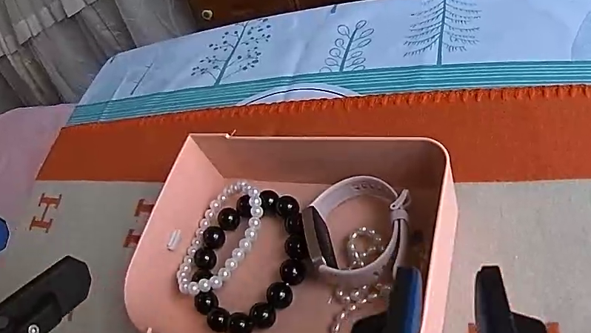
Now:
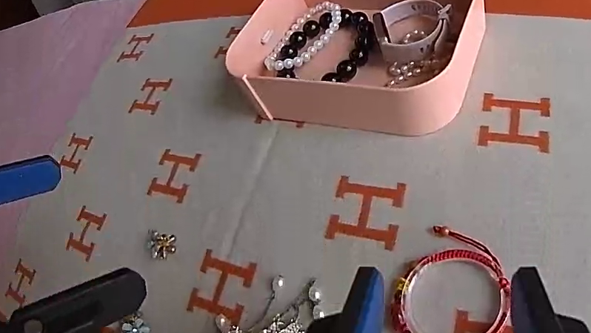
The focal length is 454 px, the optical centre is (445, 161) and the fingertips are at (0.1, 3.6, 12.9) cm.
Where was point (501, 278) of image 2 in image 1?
out of view
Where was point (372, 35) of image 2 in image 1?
[305, 243]
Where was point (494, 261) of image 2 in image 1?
out of view
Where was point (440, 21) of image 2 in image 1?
[395, 222]
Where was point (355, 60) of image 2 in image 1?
[289, 280]
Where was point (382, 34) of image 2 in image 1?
[317, 247]
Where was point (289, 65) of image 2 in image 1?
[207, 288]
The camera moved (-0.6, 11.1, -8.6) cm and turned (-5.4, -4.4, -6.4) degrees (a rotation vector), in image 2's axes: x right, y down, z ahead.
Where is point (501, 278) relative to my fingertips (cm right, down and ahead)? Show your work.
Same point in image 1: out of view, so can't triangulate
Estimated depth: about 23.5 cm
Right of the camera: about 3.0 cm
Down from the camera: about 6.2 cm
From the fingertips = (right, down, depth) - fingertips = (3.0, 6.2, 23.5) - (0.1, 3.6, 12.9) = (2.9, 2.6, 10.6) cm
If I closed now, would that point be between the fingertips? no
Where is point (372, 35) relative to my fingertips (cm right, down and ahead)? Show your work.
Same point in image 1: (305, 243)
Lens distortion: small
With the camera's turn undone = (305, 243) rotated by (5.4, 4.4, 6.4) degrees = (338, 185)
Disparity in y = 185 - 35 = 150 px
Pixels from centre = 185 - 161 = 24 px
Depth = (focal length * move down - pixels from centre * move ahead) / disparity = (454 * 11.1 - 24 * (-8.6)) / 150 = (5039.4 - (-206.4)) / 150 = 5245.8 / 150 = 35.0 cm
Right of the camera: about -5.8 cm
Down from the camera: about -10.1 cm
From the fingertips = (right, down, depth) - fingertips = (-5.8, -10.1, 35.0) - (0.1, 3.6, 12.9) = (-5.9, -13.7, 22.1) cm
If I closed now, would that point be between the fingertips? no
